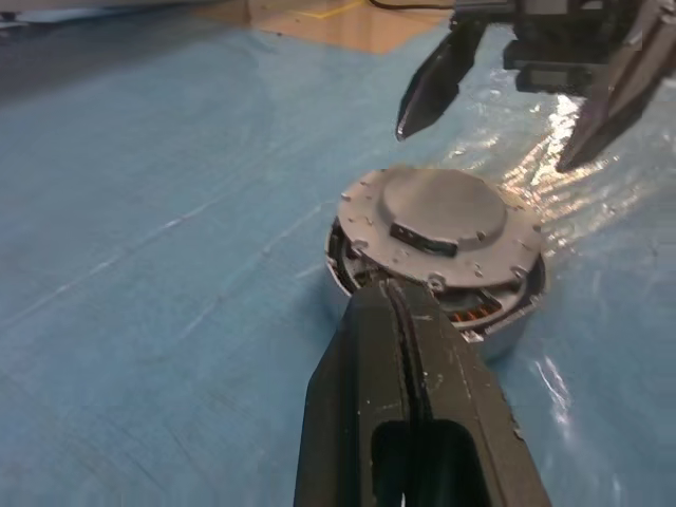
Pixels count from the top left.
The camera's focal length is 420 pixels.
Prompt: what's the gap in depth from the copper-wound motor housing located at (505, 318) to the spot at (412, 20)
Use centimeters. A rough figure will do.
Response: 48 centimeters.

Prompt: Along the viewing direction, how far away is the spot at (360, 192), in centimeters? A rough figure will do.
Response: 20 centimeters.

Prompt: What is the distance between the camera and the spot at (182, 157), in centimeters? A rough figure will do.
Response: 31 centimeters.

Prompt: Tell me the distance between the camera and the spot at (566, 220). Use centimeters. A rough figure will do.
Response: 26 centimeters.

